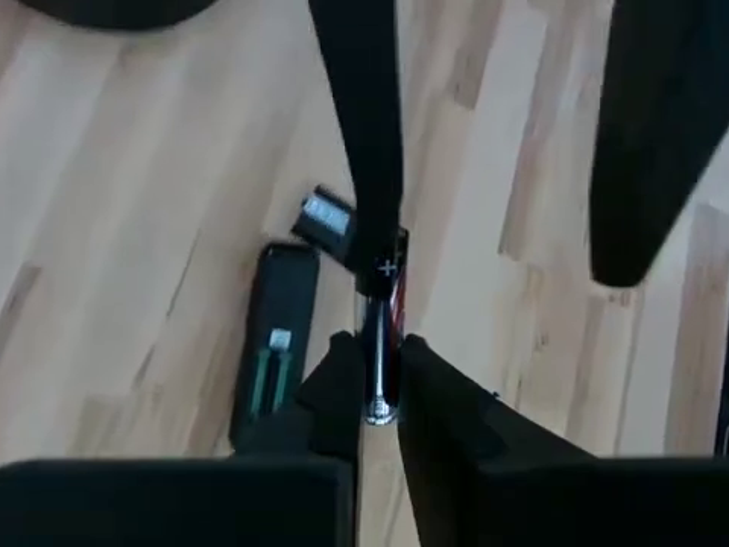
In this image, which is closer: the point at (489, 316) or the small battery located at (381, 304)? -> The small battery located at (381, 304).
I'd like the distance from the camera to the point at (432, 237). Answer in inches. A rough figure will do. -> 15 in, roughly.
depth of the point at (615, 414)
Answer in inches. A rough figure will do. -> Looks like 16 in.
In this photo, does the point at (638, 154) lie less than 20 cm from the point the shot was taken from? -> Yes.
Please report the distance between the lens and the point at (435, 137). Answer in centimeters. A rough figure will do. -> 40 cm.
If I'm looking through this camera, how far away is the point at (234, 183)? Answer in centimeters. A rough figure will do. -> 34 cm.
